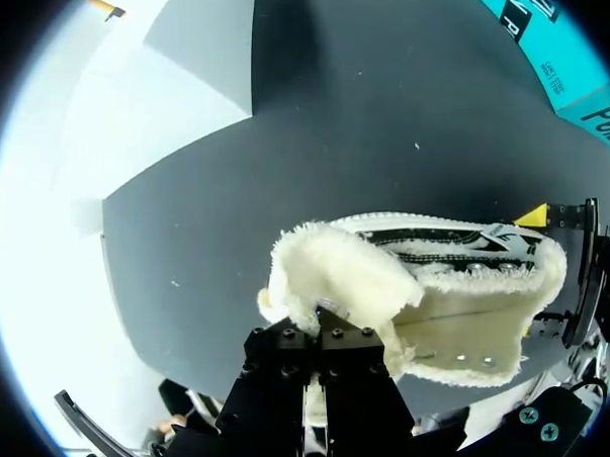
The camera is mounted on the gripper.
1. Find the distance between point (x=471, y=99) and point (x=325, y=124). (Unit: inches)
6.1 in
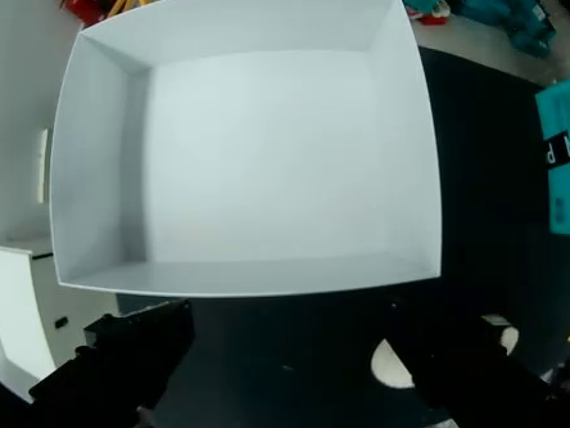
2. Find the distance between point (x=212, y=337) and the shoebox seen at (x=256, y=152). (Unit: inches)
10.4 in
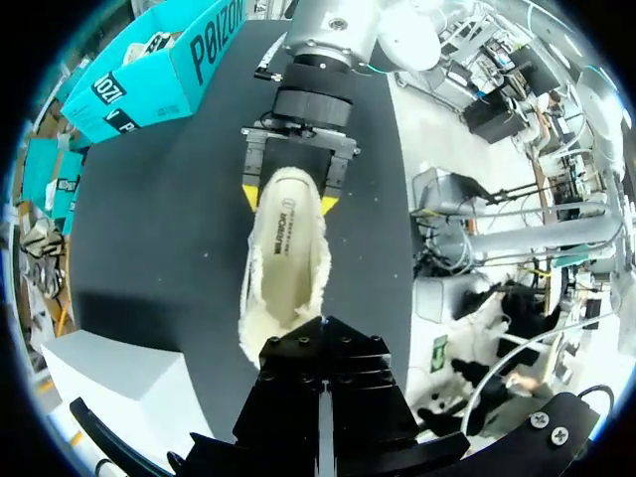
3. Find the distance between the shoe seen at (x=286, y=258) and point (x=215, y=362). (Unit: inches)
7.5 in
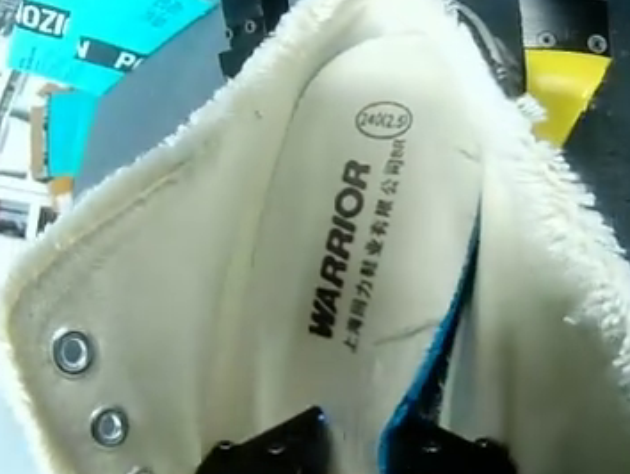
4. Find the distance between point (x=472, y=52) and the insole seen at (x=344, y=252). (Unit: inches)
2.6 in
